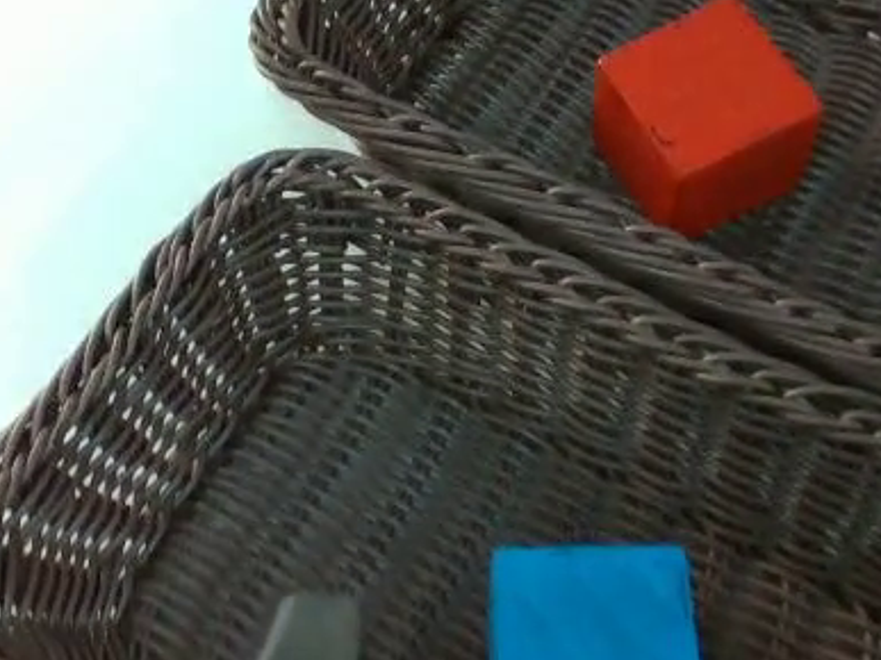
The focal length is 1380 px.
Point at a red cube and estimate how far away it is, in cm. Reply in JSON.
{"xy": [706, 119], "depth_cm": 41.8}
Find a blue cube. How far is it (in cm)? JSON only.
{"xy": [595, 638], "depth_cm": 34.5}
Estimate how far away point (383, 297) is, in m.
0.44
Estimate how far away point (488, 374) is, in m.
0.43
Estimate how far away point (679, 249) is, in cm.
39.4
